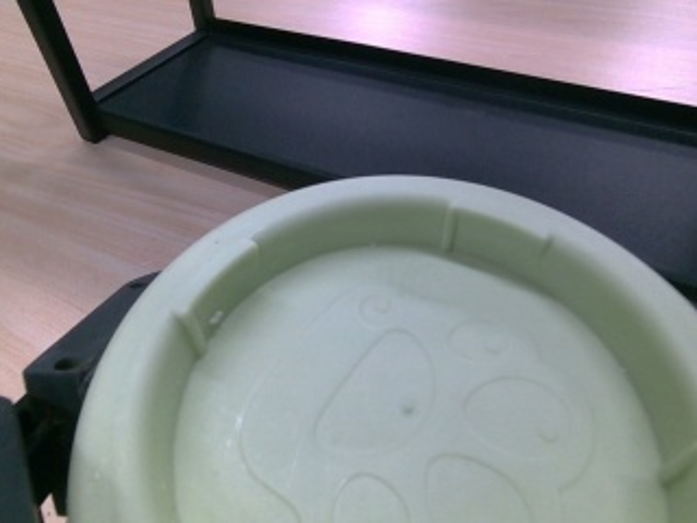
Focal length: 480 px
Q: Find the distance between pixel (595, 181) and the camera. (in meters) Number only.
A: 0.184
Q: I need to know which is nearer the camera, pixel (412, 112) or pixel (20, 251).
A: pixel (20, 251)
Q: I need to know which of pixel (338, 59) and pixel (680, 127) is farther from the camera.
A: pixel (338, 59)
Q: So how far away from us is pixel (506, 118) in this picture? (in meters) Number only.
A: 0.215
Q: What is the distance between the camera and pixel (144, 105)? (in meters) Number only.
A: 0.230
